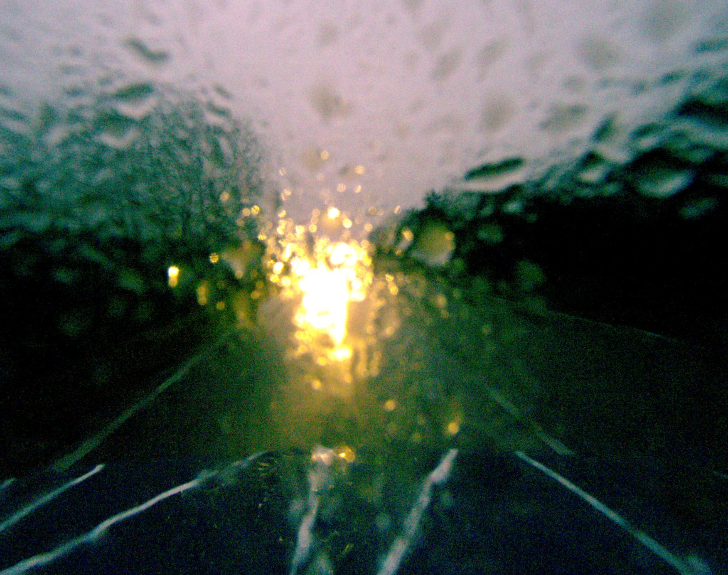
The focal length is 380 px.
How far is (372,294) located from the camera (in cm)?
1640

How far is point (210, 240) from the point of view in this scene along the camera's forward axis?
123 ft

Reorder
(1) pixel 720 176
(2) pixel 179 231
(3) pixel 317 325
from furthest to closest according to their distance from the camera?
(2) pixel 179 231 > (1) pixel 720 176 > (3) pixel 317 325

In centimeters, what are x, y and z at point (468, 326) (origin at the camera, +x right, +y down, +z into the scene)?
(236, 88, 911)

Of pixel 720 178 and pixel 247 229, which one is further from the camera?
pixel 247 229

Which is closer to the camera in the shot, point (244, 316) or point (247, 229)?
point (244, 316)

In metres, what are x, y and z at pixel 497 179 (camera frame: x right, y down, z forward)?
(9.64, -7.94, 28.47)

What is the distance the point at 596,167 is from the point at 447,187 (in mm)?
24540

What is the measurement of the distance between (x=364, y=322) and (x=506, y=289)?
10929 mm

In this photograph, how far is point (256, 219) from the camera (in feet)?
114

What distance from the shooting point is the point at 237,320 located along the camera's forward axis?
10.2m

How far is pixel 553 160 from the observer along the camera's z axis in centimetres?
1914

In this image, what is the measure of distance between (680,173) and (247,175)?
27.9 m

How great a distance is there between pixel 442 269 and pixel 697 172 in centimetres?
1956

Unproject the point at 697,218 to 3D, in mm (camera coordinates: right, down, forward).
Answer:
(9453, -2017, 11759)

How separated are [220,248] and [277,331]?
38.1 metres

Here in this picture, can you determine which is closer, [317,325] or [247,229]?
[317,325]

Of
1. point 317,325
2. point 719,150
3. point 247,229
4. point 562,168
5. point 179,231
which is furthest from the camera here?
point 179,231

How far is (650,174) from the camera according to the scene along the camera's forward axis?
14634 millimetres

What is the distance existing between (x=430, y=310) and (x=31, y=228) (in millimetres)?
22706

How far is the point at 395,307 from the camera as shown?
12.3 metres

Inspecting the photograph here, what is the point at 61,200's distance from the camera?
75.1 ft

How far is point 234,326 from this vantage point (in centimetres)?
931
